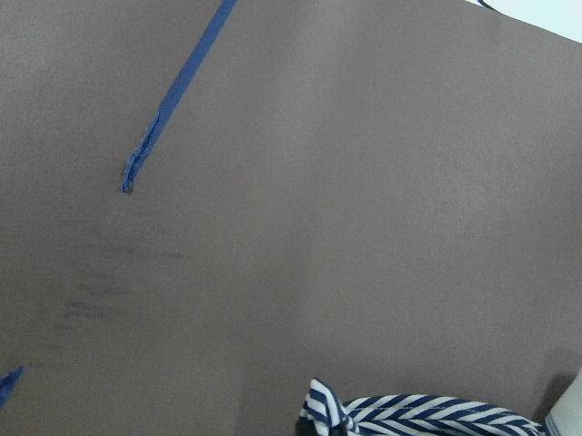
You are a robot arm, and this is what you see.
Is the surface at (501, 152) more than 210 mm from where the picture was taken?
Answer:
yes
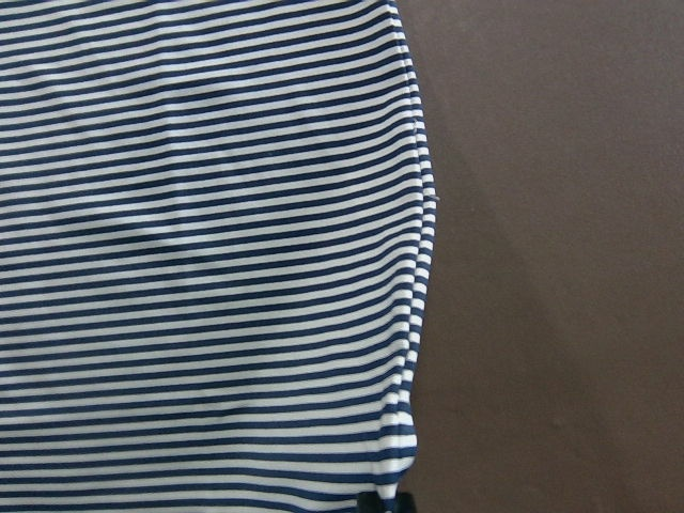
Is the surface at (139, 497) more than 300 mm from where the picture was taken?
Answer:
no
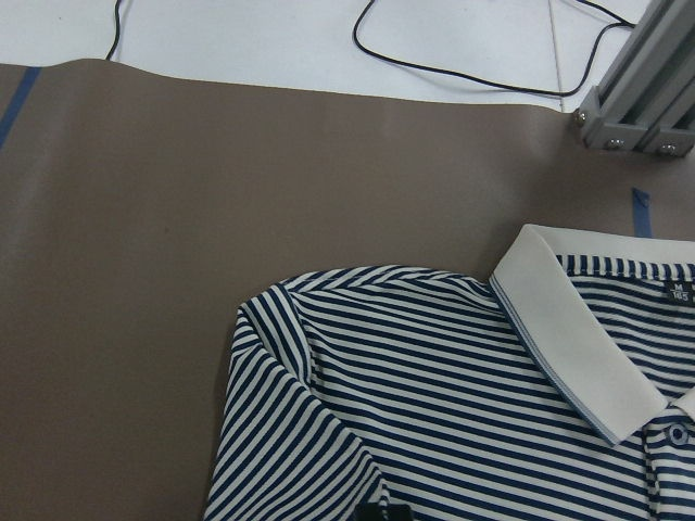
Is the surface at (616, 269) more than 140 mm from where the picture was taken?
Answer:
yes
